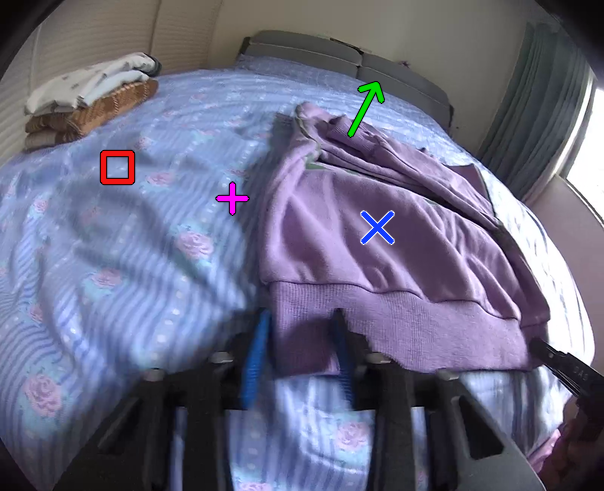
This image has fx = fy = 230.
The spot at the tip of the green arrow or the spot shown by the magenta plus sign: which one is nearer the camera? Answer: The spot shown by the magenta plus sign.
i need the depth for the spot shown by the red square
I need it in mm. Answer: 149 millimeters.
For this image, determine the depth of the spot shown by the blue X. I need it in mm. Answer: 177 millimeters.
